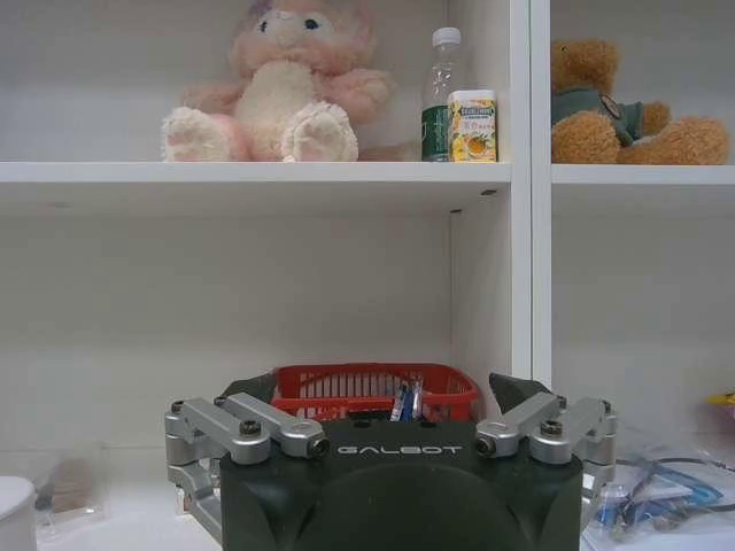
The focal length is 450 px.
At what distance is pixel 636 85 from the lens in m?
0.657

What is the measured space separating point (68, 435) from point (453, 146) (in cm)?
64.2

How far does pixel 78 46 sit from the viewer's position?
0.623 metres

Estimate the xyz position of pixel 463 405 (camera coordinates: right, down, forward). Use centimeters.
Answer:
(10.8, 13.6, 48.0)

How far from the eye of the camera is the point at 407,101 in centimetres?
64.0

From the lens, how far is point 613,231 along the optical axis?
0.658 metres

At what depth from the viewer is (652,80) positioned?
65.8 centimetres

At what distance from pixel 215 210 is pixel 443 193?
0.290 m

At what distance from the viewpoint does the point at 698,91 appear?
0.662 m

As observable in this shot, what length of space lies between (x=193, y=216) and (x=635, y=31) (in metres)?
0.695

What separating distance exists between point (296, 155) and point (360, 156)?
189 mm

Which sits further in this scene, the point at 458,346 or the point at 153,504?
the point at 458,346

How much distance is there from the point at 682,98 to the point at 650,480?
0.550 metres

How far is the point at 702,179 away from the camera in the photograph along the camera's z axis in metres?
0.419

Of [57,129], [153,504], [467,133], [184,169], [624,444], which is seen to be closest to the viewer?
[184,169]

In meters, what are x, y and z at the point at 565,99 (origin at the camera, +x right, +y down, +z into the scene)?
(0.248, -0.219, 0.543)

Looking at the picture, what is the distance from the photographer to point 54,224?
62.1 centimetres

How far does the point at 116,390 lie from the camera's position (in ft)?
2.063

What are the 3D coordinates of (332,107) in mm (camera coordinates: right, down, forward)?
(-28, -161, 419)

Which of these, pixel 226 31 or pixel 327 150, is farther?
pixel 226 31

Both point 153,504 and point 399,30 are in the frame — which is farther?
point 399,30

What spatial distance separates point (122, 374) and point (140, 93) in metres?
0.398

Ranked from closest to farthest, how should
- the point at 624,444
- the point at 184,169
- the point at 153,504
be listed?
the point at 184,169 → the point at 153,504 → the point at 624,444
